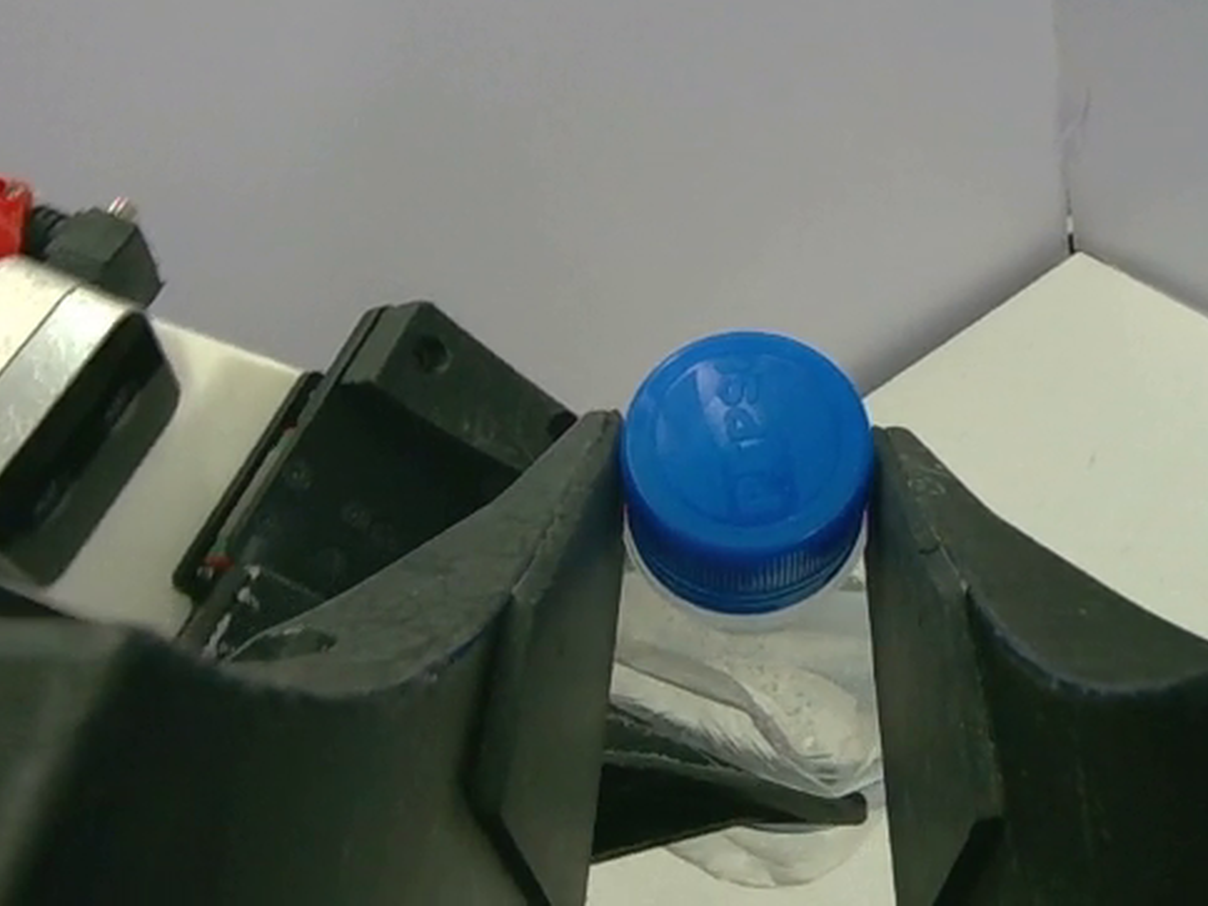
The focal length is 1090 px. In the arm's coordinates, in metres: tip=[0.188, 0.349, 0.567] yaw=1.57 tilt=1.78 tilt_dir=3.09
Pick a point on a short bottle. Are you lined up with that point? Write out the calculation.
Short bottle: at (747, 455)
Going straight down, the gripper lands at: (744, 438)
Error right in the picture: about 0.004 m
Error up in the picture: about -0.018 m
Picture right, in the arm's axes = (cos(yaw), sin(yaw)) = (cos(1.57), sin(1.57)) = (0.001, 1.000)
Picture up, in the arm's axes = (-sin(yaw), cos(yaw)) = (-1.000, 0.001)
Move = error right * picture right + error up * picture up = 0.004 * (0.001, 1.000) + (-0.018) * (-1.000, 0.001) = (0.018, 0.004) m
Target = tip + move = (0.188, 0.349) + (0.018, 0.004) = (0.206, 0.353) m
Length of the move = sqrt(0.018^2 + 0.004^2) = 0.018 m
Lined up (within 0.02 m)? 0.018 < 0.02, so yes
